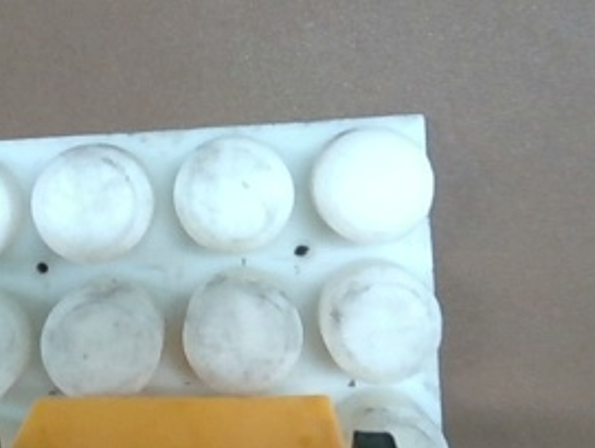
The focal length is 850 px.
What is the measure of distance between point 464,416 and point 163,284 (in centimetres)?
8.3

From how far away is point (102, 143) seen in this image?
0.672 ft

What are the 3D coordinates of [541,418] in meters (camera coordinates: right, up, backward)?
(0.061, -0.048, -0.225)

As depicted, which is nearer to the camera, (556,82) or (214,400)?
(214,400)

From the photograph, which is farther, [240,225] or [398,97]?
[398,97]

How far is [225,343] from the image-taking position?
0.191 m

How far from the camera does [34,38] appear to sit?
8.00 inches

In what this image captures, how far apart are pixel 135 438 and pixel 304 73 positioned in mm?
99

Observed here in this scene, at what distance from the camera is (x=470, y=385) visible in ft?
0.729

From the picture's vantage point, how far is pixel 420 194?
0.193 metres

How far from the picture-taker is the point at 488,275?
8.66 inches

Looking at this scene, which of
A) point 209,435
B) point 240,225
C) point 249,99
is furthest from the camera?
point 249,99

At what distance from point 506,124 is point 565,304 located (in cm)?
4.8

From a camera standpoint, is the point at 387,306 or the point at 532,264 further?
the point at 532,264

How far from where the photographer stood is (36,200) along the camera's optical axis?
18.7cm

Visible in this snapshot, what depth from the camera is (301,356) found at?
20.8 centimetres

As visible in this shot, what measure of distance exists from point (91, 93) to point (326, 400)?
0.306ft

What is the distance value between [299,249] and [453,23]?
2.69 inches

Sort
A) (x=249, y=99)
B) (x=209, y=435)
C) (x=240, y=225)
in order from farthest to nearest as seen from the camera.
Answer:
(x=249, y=99)
(x=240, y=225)
(x=209, y=435)

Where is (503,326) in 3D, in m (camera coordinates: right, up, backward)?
(0.051, -0.025, -0.222)

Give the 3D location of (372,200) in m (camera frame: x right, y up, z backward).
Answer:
(0.016, 0.005, -0.193)

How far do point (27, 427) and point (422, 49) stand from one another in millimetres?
128

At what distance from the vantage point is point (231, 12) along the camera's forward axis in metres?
0.208
